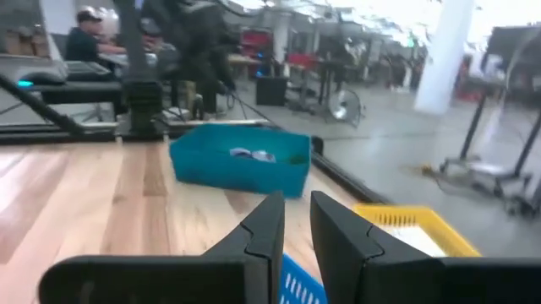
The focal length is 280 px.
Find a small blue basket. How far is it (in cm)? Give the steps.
Position in the image: (205, 165)
Edges: (170, 148), (309, 167)
Apparent span = sqrt((309 - 170)^2 + (167 - 148)^2) = 140 px
True span ≈ 24.2 cm
Depth = focal length * true span / apparent span = 280 * 24.2 / 140 = 48.4 cm
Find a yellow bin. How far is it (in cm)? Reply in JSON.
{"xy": [397, 216], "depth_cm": 36.9}
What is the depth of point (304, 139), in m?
0.623
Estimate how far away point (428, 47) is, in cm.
295.1
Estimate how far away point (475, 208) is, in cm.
222.8
